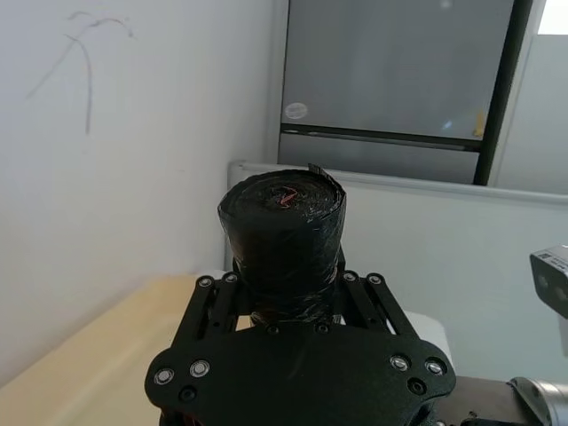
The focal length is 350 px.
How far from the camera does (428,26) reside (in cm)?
102.6

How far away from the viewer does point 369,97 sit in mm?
1117

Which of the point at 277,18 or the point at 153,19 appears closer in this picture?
the point at 153,19

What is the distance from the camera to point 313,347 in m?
0.107

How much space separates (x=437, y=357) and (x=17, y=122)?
0.425 metres

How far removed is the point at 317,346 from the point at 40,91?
0.414m

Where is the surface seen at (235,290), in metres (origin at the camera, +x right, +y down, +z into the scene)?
(-0.020, 0.031, 0.146)

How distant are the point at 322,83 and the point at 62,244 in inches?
36.91

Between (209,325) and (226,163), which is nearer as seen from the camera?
(209,325)

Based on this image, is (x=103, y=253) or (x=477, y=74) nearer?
(x=103, y=253)

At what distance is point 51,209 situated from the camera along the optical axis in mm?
405

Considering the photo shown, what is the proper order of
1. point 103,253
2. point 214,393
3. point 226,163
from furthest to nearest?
point 226,163, point 103,253, point 214,393

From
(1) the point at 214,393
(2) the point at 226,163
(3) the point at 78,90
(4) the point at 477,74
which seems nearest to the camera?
(1) the point at 214,393

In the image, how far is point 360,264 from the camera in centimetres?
89.0

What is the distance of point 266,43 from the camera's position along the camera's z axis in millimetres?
994

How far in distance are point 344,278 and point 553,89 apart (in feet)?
3.784

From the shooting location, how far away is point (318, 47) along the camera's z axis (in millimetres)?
1109

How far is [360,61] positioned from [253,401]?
1.163 m

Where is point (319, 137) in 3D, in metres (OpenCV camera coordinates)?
(0.117, -0.271, 1.189)

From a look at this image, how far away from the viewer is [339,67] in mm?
1112

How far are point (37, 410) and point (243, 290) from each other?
1.208ft

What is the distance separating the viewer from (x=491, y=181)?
1.064 m

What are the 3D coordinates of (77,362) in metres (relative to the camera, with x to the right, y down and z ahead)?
(-0.249, 0.175, 0.417)
